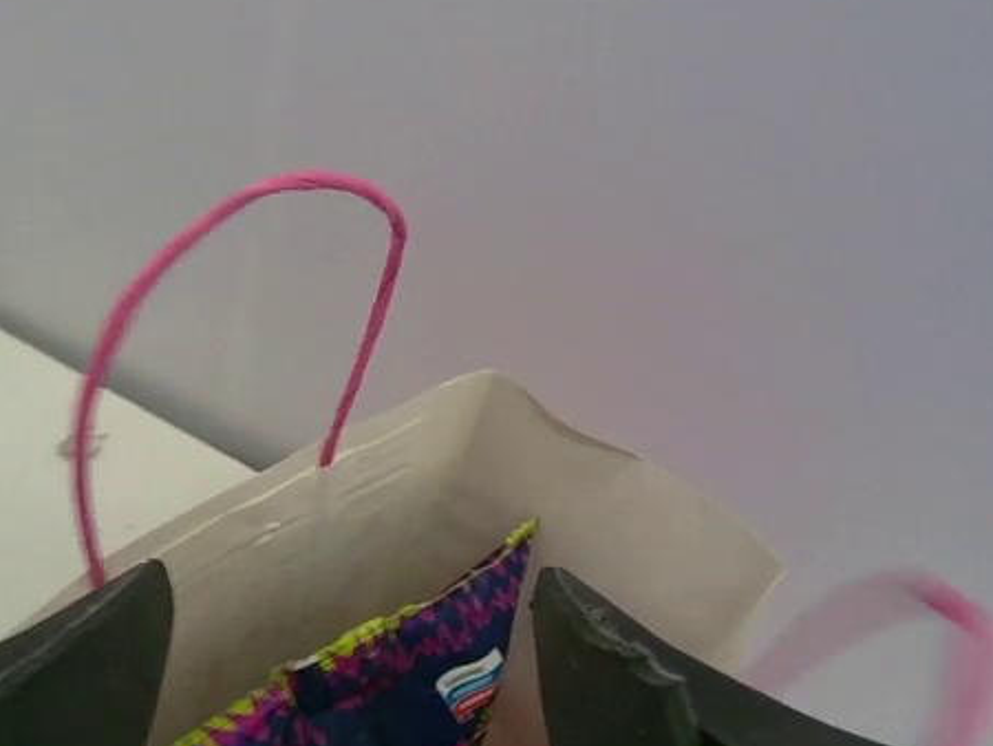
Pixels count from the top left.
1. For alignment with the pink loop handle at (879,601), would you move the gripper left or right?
Right
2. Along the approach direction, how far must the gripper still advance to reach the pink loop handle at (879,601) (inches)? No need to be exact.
About 6 in
